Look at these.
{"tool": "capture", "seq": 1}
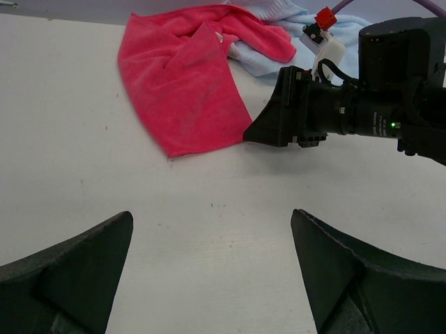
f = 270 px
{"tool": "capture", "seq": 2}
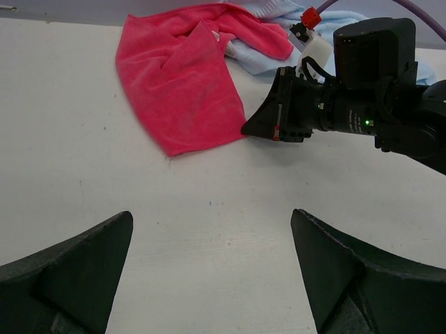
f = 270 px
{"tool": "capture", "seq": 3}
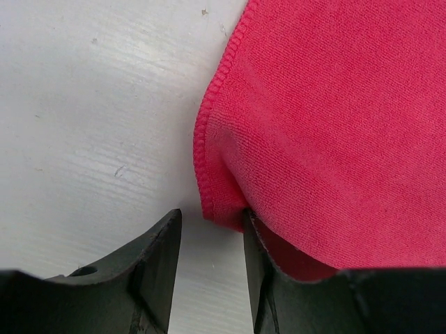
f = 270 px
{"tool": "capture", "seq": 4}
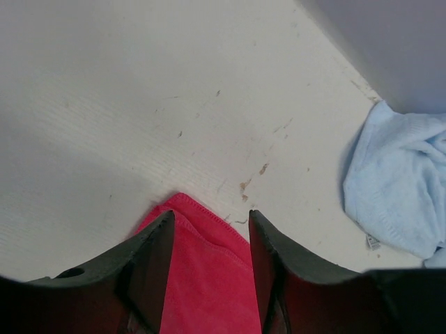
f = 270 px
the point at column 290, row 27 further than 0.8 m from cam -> No.
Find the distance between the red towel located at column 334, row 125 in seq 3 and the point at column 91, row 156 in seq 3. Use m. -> As the crow flies, the red towel located at column 334, row 125 in seq 3 to the point at column 91, row 156 in seq 3 is 0.13 m.
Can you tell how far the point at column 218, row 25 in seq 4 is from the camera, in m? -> The depth of the point at column 218, row 25 in seq 4 is 0.29 m.
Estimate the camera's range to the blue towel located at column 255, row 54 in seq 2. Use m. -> Measured from the camera, the blue towel located at column 255, row 54 in seq 2 is 0.51 m away.
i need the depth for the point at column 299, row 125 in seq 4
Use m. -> Relative to the camera, the point at column 299, row 125 in seq 4 sits at a depth of 0.34 m.
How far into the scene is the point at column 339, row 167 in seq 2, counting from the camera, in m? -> Judging by eye, the point at column 339, row 167 in seq 2 is 0.46 m from the camera.
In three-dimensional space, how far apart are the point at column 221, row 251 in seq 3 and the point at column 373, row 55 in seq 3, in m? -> The Euclidean distance from the point at column 221, row 251 in seq 3 to the point at column 373, row 55 in seq 3 measures 0.14 m.
